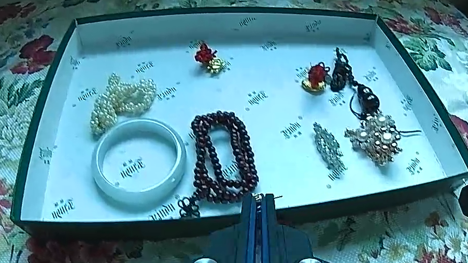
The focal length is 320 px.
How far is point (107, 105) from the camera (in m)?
0.225
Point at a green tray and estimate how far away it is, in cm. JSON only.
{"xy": [381, 195], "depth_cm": 18.9}
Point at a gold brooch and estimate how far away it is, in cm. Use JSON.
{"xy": [378, 139], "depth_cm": 23.8}
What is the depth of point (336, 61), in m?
0.301
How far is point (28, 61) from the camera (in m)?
0.285
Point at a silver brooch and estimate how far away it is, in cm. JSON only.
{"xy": [328, 146], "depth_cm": 23.7}
